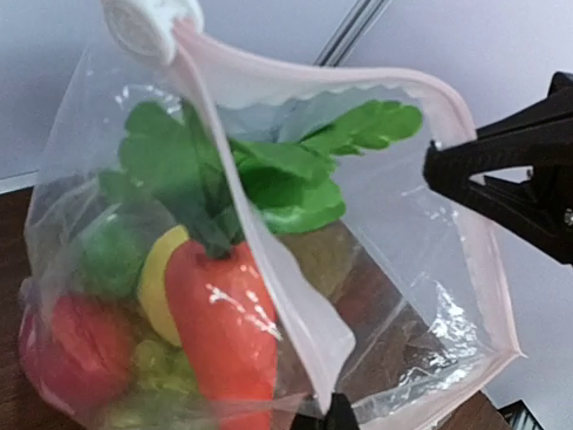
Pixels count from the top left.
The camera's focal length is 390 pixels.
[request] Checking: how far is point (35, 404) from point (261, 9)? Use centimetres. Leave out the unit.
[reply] 53.0
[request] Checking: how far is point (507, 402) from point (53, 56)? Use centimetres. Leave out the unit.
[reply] 88.7
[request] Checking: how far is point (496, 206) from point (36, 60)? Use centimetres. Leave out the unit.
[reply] 42.2
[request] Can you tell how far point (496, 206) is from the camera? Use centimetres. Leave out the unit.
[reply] 14.1
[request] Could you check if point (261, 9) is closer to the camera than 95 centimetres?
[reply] Yes.
